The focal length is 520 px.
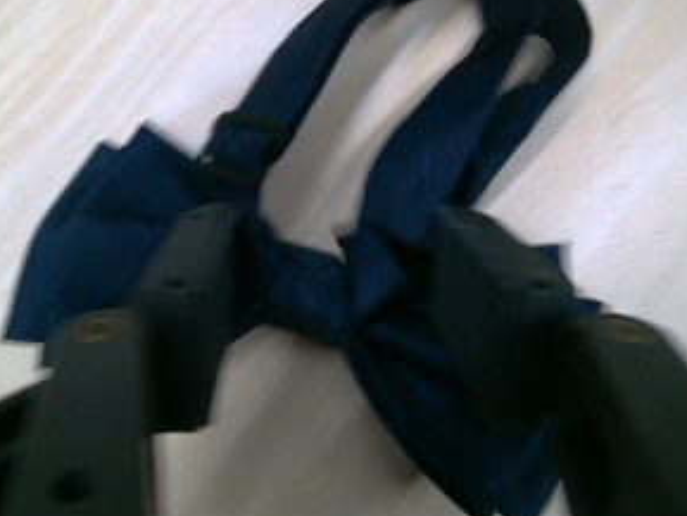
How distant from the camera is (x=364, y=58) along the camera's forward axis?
4.71 inches

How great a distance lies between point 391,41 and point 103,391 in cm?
9.8

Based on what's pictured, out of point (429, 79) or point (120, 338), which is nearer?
point (120, 338)

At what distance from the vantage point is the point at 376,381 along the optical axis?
9.8 cm

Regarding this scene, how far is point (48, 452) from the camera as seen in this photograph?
1.99 inches

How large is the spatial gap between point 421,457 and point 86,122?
0.10 meters

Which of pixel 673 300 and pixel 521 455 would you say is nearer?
pixel 521 455

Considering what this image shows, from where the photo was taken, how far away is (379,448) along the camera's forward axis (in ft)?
0.38

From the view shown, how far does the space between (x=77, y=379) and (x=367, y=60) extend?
93mm

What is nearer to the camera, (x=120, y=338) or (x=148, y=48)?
(x=120, y=338)

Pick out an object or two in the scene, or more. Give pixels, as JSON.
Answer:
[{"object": "navy bow tie", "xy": [93, 241]}]

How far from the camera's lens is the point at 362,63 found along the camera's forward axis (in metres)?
0.12

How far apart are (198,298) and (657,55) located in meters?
0.12

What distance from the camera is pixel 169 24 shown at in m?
0.12

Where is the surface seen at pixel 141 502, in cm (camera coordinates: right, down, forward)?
(-1.9, 2.3, 4.7)

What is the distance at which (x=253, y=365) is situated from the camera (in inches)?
4.50

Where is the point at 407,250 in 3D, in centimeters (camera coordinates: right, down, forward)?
(1.2, -0.1, 10.1)

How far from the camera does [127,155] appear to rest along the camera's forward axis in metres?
0.10
